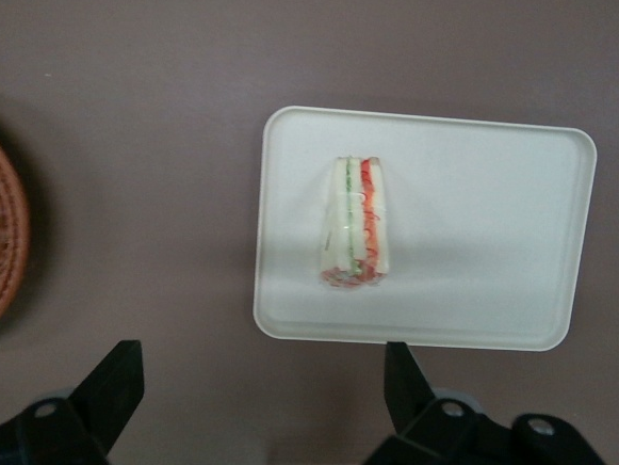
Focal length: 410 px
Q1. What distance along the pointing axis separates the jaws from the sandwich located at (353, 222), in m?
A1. Something like 0.245m.

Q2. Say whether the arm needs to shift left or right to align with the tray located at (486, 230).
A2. Hmm, right.

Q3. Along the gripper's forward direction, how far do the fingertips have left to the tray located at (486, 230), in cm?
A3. It's 32.0cm.

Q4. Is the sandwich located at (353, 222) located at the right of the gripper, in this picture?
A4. yep

